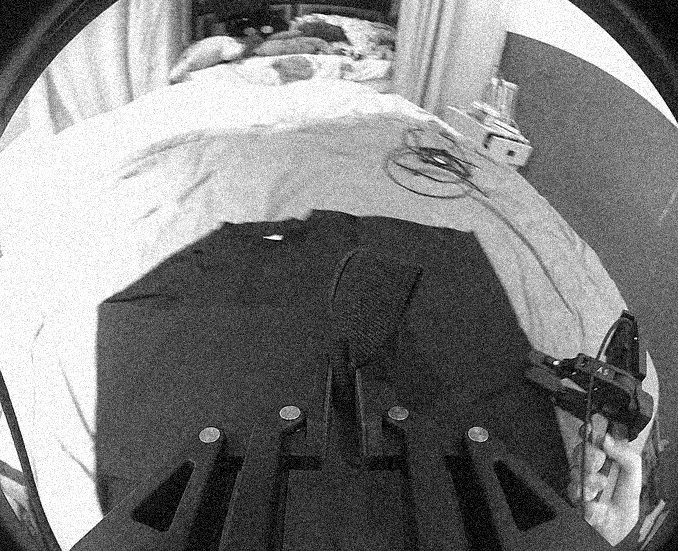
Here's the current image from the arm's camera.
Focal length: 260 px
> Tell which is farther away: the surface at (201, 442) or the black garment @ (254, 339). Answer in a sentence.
Seen from the camera, of the surface at (201, 442) and the black garment @ (254, 339) the further one is the black garment @ (254, 339).
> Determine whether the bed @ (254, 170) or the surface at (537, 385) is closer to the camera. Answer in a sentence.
Comparing how far the bed @ (254, 170) and the surface at (537, 385) are from the camera, the nearer is the surface at (537, 385).
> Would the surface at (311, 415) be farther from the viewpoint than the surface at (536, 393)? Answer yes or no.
No.
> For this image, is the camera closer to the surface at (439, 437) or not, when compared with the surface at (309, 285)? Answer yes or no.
Yes.
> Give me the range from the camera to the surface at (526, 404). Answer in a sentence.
The range from the camera to the surface at (526, 404) is 22.8 cm.
